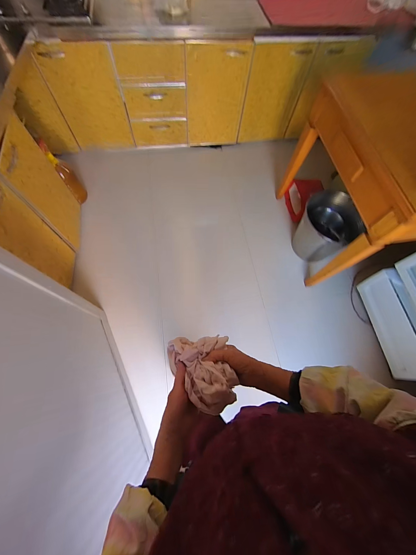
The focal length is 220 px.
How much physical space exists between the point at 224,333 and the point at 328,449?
3.776 feet

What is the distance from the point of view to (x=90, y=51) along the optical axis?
1.227 m

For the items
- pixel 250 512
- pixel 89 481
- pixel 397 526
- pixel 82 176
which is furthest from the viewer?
pixel 82 176

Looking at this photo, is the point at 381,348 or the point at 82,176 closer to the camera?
the point at 381,348

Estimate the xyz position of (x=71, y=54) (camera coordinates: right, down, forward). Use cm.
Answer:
(-77.1, -126.4, 121.9)

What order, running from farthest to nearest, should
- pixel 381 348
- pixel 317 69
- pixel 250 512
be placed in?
pixel 317 69, pixel 381 348, pixel 250 512

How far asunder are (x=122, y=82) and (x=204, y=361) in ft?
5.911

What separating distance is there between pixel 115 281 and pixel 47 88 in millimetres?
1251

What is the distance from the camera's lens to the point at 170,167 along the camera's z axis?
200.0cm

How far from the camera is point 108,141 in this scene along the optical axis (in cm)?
167.0

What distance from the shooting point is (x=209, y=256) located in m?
1.357

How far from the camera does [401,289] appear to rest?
104.1 cm

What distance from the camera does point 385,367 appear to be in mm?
1158

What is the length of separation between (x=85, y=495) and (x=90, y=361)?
415 mm

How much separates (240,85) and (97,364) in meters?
1.971

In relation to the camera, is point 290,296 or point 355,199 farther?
point 290,296

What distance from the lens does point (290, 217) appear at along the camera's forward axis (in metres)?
1.711

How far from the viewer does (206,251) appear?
1.353 m

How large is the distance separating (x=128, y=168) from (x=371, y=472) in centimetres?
218.8

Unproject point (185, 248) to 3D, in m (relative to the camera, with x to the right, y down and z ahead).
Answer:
(-0.143, -0.181, 1.351)

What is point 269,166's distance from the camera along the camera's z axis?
1.846m

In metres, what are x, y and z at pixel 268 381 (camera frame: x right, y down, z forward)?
(0.108, 0.187, 0.385)
